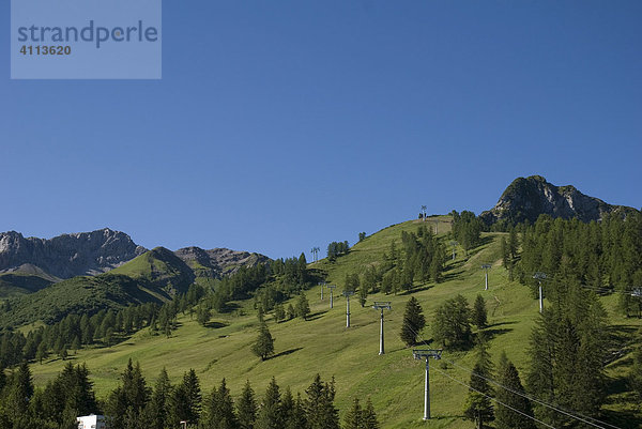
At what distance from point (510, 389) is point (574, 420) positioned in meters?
7.91

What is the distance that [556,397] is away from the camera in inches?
3061

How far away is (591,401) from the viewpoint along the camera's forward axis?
75.1 m

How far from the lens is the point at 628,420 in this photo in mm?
75062

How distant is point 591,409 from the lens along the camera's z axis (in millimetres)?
74812

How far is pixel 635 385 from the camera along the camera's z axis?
7956 centimetres

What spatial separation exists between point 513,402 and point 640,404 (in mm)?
16347

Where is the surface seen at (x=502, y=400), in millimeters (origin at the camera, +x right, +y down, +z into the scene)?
(22604, 23204, 77188)

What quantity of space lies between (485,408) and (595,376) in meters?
14.1

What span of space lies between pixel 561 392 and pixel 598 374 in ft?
16.5

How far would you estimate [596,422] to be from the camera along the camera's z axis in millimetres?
74188

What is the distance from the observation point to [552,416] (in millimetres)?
75438

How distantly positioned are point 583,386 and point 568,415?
410 cm

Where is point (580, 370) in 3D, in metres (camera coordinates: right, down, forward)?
(32.52, 19.58, 77.62)

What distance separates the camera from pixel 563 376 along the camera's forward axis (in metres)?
79.4

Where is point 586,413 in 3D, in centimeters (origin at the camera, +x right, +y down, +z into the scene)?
(3207, 2400, 7469)

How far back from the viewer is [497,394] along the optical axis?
7844 cm
